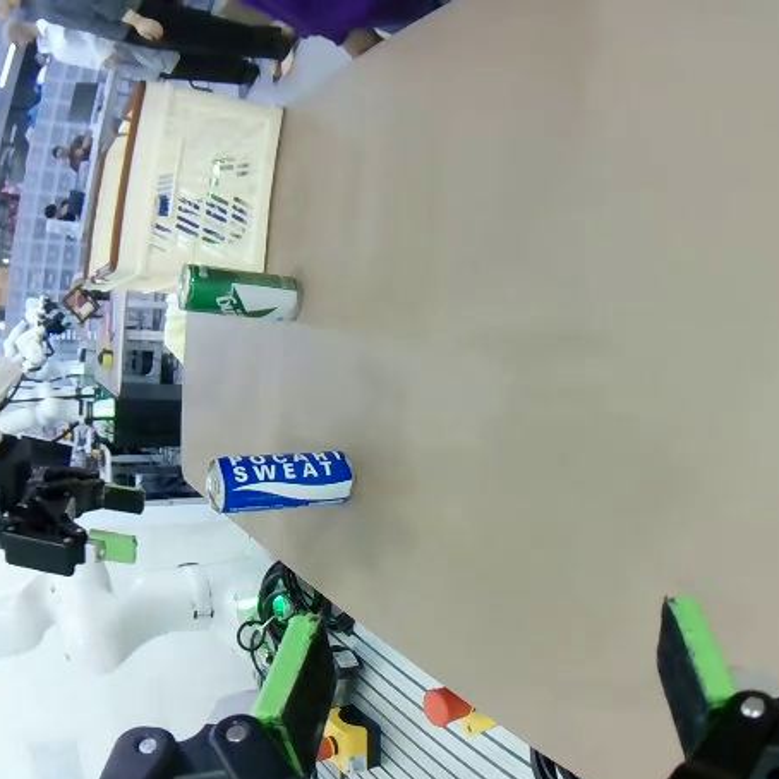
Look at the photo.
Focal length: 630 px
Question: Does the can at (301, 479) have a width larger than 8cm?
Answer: no

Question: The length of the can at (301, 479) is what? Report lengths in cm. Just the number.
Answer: 12.6

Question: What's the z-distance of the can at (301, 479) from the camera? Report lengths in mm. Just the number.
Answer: 516

